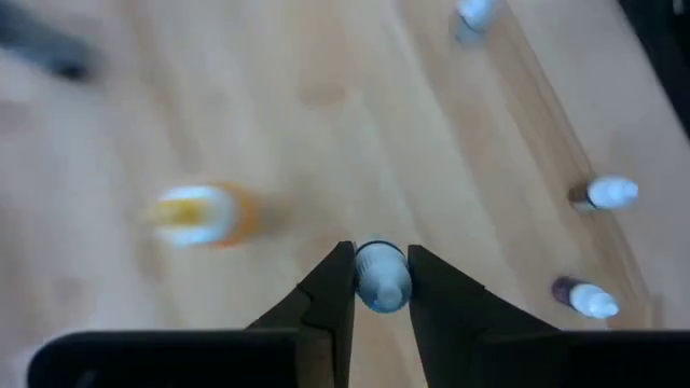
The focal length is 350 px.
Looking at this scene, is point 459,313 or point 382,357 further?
point 382,357

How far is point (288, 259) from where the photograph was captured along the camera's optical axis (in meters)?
0.25

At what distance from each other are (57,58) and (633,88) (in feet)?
1.31

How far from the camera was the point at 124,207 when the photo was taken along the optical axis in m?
0.26

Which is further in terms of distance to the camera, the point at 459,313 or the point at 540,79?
the point at 540,79

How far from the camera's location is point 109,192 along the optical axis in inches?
10.30

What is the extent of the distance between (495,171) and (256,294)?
188 millimetres

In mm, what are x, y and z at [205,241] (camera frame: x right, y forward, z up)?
(-66, 162, -21)

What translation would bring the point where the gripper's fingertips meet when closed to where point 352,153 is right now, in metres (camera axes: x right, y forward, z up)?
(-0.007, 0.139, 0.050)

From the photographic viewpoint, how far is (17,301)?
26.1 cm

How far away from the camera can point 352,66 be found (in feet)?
0.83

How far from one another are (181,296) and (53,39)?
198 millimetres

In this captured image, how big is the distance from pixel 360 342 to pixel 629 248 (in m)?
0.19

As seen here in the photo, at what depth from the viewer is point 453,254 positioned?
238mm

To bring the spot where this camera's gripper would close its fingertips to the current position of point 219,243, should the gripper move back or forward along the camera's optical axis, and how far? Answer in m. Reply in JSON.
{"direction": "forward", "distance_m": 0.061}

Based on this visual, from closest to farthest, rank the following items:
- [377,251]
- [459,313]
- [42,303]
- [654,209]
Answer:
[459,313] < [377,251] < [654,209] < [42,303]

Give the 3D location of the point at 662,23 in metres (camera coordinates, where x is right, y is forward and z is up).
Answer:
(0.209, 0.230, 0.116)

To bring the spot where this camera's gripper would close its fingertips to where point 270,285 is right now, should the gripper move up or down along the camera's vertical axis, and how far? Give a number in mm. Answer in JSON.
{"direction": "down", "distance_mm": 43}

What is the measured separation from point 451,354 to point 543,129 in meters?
0.22

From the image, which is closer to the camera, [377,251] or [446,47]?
[377,251]

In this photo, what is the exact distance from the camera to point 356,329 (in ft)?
0.79

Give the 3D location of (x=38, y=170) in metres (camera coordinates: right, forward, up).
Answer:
(-0.240, 0.268, 0.021)

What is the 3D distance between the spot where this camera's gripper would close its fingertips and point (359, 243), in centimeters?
13.5

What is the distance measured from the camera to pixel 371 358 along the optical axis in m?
0.24

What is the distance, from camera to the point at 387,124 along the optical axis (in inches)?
9.73

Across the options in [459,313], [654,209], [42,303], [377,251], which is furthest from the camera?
[42,303]

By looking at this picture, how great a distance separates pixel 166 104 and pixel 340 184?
0.480 ft
